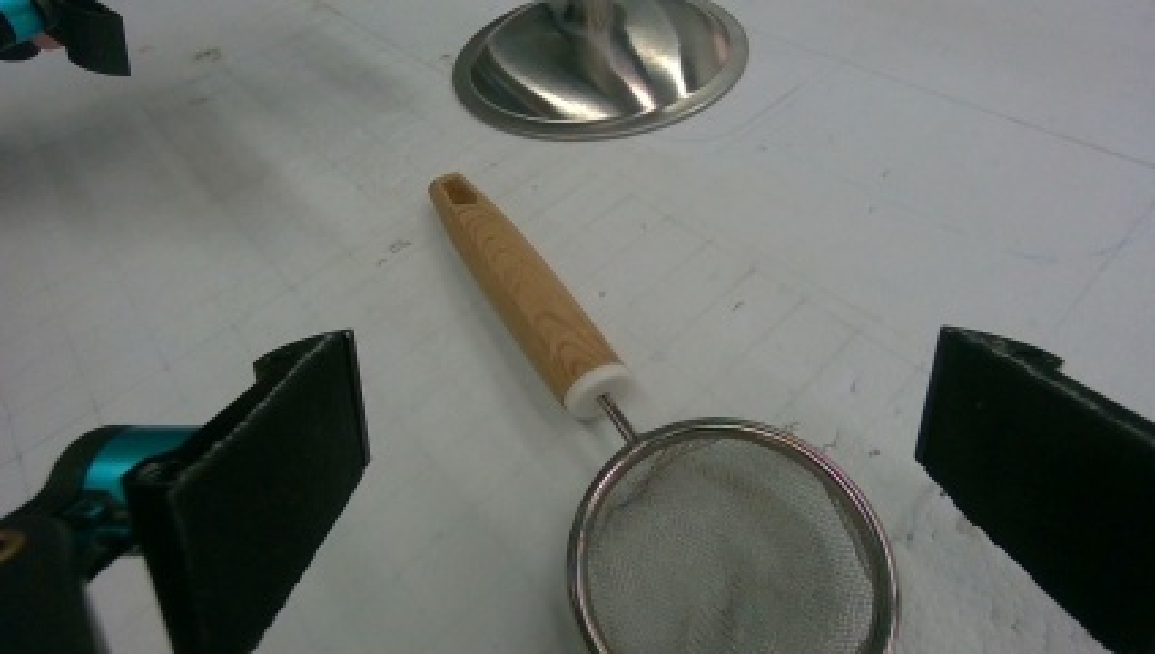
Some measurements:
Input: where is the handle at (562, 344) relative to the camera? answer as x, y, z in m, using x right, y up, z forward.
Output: [-0.004, -0.005, 0.164]
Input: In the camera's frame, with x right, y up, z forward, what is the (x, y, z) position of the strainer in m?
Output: [0.038, -0.057, 0.144]
